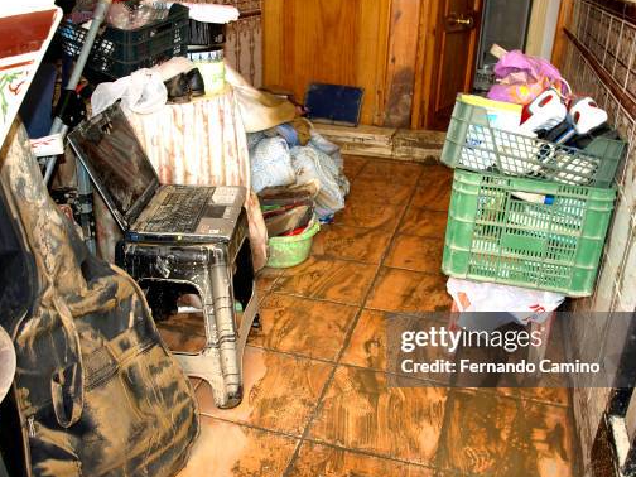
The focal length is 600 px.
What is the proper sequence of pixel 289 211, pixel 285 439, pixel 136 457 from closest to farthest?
pixel 136 457 < pixel 285 439 < pixel 289 211

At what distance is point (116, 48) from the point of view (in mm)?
2038

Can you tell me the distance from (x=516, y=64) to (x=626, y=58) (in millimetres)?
327

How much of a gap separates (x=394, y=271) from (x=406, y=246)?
0.28 m

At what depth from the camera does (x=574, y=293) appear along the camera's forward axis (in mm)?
1743

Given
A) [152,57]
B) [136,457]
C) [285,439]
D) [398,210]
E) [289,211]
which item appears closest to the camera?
[136,457]

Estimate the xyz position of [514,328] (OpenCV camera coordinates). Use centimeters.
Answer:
(73, 34, 224)

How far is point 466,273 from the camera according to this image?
1.83 meters

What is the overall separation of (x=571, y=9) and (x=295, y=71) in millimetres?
1924

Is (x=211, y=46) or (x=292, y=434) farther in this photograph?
(x=211, y=46)

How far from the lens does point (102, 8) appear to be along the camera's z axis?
1910 mm

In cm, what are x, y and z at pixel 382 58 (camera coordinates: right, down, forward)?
(46, -128, 433)

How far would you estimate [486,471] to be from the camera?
1.66 metres

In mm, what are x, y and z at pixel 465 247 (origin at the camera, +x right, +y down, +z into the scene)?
(437, 28, 1789)

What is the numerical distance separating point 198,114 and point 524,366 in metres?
1.45

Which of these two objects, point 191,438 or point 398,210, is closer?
point 191,438

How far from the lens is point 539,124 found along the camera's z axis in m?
1.67

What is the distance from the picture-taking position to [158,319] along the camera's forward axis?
2289 mm

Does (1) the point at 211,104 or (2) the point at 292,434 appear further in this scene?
(1) the point at 211,104

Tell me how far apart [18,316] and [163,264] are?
520 millimetres

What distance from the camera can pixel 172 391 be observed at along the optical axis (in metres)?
1.60

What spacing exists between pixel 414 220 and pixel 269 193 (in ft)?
3.02

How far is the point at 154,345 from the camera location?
62.1 inches
